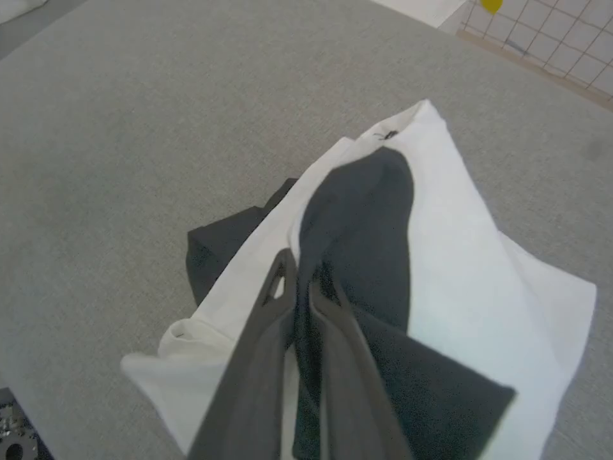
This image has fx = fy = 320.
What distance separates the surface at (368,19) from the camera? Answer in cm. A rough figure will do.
Around 32 cm.
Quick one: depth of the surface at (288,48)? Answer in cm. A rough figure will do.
Maybe 30 cm.
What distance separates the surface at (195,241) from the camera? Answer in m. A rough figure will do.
It's roughly 0.21 m from the lens.
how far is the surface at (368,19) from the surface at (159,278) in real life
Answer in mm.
It's about 315 mm.
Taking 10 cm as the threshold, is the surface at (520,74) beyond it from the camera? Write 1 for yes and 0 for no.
1
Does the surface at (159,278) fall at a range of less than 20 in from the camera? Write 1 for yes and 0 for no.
1
